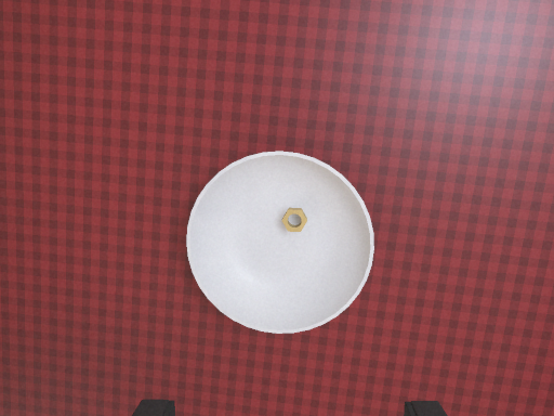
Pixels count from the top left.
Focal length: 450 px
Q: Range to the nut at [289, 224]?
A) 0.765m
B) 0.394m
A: B
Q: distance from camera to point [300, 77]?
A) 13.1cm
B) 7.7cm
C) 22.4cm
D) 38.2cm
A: D
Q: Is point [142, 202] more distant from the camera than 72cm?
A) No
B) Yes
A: A
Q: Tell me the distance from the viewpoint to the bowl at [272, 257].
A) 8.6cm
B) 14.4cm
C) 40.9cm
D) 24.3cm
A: C
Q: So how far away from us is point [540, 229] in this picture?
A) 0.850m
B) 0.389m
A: B
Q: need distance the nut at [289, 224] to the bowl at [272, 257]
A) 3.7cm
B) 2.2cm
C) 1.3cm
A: A
